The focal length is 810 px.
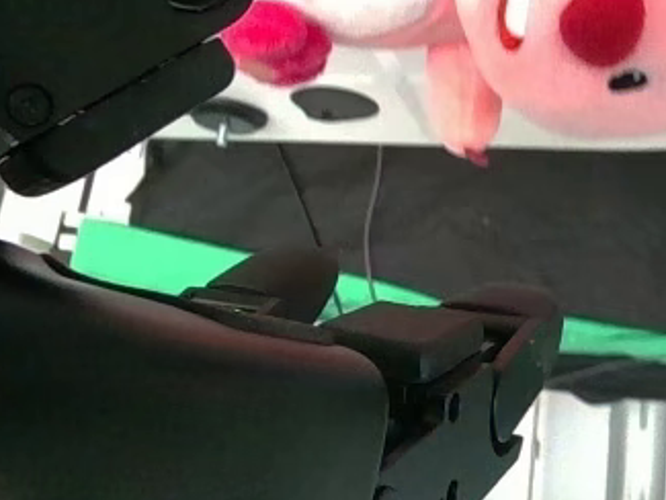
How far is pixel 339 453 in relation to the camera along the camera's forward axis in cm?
8.6

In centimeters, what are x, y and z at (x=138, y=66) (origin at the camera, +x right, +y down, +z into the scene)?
(-1.9, -1.9, 8.2)

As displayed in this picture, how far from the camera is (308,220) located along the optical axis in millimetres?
919

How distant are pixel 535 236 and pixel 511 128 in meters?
0.309

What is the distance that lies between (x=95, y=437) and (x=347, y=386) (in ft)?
0.096

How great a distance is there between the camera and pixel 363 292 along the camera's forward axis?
0.892 m

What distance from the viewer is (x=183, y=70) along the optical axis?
0.290 feet

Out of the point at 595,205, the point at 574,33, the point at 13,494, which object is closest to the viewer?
the point at 13,494

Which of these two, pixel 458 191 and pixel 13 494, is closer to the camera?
pixel 13 494

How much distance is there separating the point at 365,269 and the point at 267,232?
12.3 centimetres

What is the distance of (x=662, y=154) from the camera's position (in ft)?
2.629

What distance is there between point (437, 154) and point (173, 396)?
0.831 metres

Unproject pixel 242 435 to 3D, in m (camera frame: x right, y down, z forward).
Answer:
(-0.008, 0.017, 0.076)

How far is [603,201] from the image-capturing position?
0.816m

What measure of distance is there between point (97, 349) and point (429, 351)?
55mm

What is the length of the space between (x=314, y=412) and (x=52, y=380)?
0.028m

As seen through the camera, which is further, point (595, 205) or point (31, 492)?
point (595, 205)

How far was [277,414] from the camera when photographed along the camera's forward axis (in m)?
0.078

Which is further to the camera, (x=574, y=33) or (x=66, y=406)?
(x=574, y=33)

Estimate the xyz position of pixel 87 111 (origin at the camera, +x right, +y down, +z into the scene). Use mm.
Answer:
(-24, -14, 81)

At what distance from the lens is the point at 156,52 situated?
0.083 m

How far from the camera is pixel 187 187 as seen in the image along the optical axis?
97.0 centimetres

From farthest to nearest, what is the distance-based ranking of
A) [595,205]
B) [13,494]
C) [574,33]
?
[595,205] > [574,33] > [13,494]
